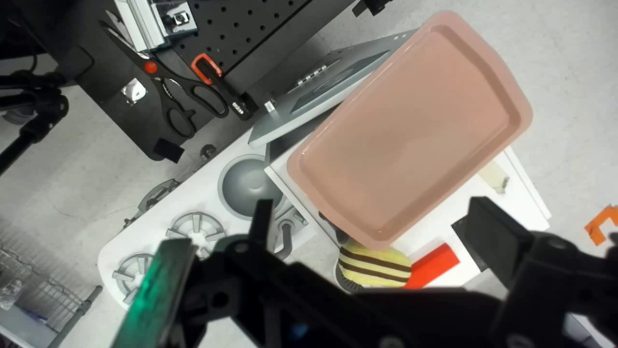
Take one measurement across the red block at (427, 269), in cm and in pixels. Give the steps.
Physical span ≈ 3.4 cm
Endpoints: (420, 258), (434, 279)
Span in pixels = sqrt((434 - 420)^2 + (279 - 258)^2) = 25 px
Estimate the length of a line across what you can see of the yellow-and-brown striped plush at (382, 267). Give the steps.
Physical span ≈ 8.8 cm
Endpoints: (339, 258), (410, 274)
Span in pixels = sqrt((410 - 339)^2 + (274 - 258)^2) = 73 px
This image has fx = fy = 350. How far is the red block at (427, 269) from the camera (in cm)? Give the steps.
Depth = focal length * physical span / span in pixels = 350 * 3.4 / 25 = 47.6 cm
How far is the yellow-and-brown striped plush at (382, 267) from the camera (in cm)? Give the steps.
Depth = focal length * physical span / span in pixels = 350 * 8.8 / 73 = 42.2 cm
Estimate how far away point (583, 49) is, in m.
1.239
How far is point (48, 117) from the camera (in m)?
0.468
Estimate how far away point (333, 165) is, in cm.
36.4
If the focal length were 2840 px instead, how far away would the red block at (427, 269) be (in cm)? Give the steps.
Depth = focal length * physical span / span in pixels = 2840 * 3.4 / 25 = 386.2 cm
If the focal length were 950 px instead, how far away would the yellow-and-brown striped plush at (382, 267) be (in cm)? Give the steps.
Depth = focal length * physical span / span in pixels = 950 * 8.8 / 73 = 114.5 cm
